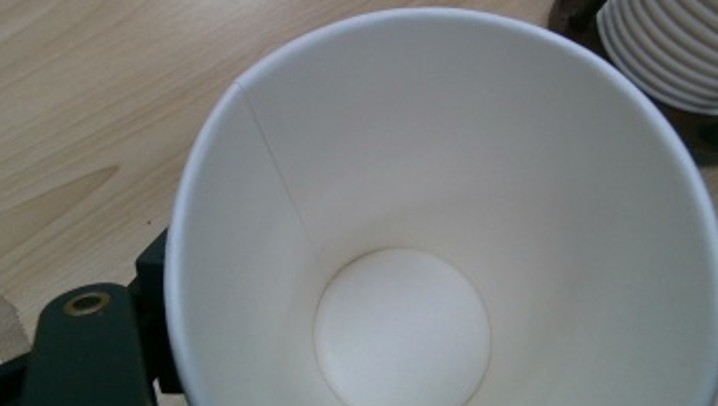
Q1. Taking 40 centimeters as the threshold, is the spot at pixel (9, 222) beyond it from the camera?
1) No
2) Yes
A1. 1

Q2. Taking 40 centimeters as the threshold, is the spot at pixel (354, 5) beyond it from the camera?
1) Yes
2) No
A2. 2

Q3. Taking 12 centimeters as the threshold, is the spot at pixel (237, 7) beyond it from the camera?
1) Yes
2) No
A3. 1

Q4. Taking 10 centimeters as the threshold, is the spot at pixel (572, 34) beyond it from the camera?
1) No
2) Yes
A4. 2

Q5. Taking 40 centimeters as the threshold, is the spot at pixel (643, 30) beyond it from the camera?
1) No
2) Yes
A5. 1

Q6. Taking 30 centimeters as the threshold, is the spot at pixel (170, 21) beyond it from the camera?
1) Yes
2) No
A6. 2

